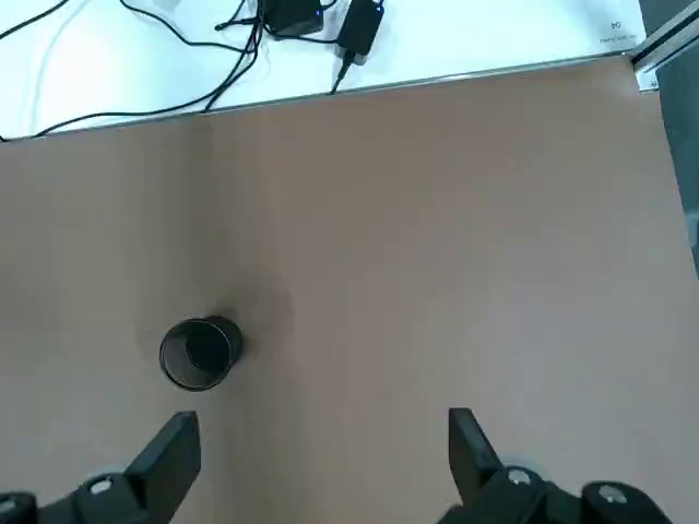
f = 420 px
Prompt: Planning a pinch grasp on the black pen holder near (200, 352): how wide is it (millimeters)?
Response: about 108 millimeters

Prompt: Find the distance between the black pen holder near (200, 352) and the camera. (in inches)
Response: about 24.0 inches

